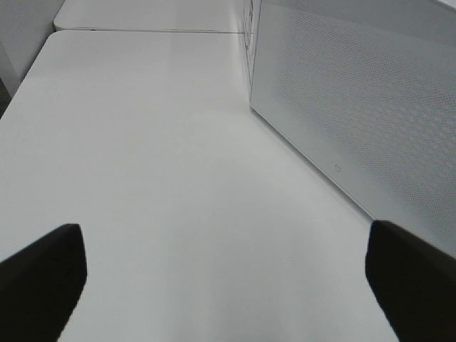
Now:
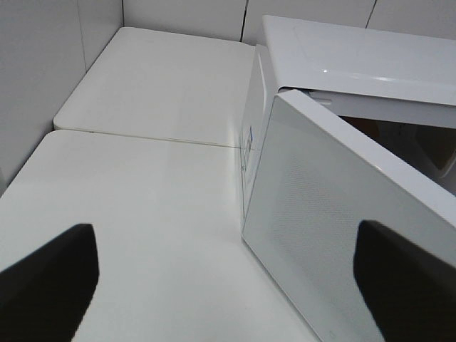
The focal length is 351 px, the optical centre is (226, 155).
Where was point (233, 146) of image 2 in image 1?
[236, 32]
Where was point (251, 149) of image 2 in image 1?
[252, 18]
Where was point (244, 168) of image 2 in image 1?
[248, 47]
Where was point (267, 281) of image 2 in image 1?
[276, 140]
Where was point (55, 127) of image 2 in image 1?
[57, 29]
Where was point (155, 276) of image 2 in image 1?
[171, 143]
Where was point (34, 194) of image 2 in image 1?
[47, 86]
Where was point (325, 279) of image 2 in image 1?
[329, 116]
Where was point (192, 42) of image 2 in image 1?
out of view
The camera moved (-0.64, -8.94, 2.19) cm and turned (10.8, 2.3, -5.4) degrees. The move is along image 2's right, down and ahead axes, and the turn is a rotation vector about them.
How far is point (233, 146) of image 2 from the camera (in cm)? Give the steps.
Match in image 1: (236, 32)
Lens distortion: small
Without the rotation = (236, 32) rotated by (-10.8, -2.3, 5.4) degrees = (230, 103)
Parallax in y = 103 − 146 = -43 px
Pixels from centre = 103 − 155 = -52 px
Depth = (focal length × move down − pixels from centre × move ahead) / parallax = (351 × (-8.94) − (-52) × 2.19) / (-43) = (-3137.94 − (-113.88)) / (-43) = -3024.06 / (-43) = 70.3 cm
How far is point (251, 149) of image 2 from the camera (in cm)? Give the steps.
Match in image 1: (252, 18)
Lens distortion: small
Without the rotation = (252, 18) rotated by (-10.8, -2.3, 5.4) degrees = (246, 92)
Parallax in y = 92 − 149 = -57 px
Pixels from centre = 92 − 155 = -63 px
Depth = (focal length × move down − pixels from centre × move ahead) / parallax = (351 × (-8.94) − (-63) × 2.19) / (-57) = (-3137.94 − (-137.97)) / (-57) = -2999.97 / (-57) = 52.6 cm
